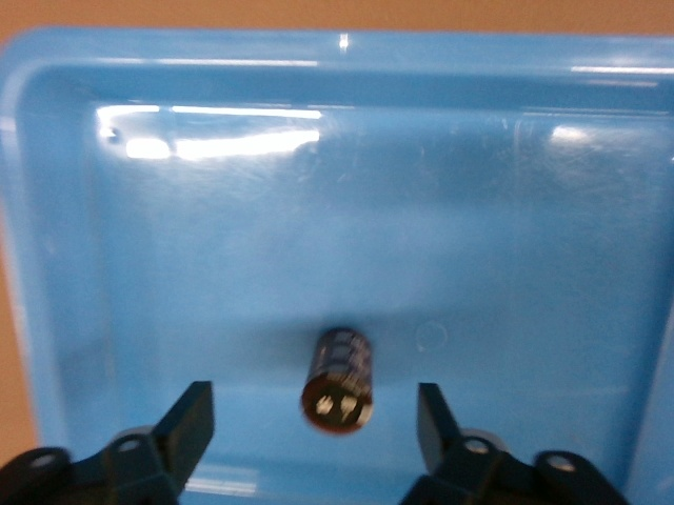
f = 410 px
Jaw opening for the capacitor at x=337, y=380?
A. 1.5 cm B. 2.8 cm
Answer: B
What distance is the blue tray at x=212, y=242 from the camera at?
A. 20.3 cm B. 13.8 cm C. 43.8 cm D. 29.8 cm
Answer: A
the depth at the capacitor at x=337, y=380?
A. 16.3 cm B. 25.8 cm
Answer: A
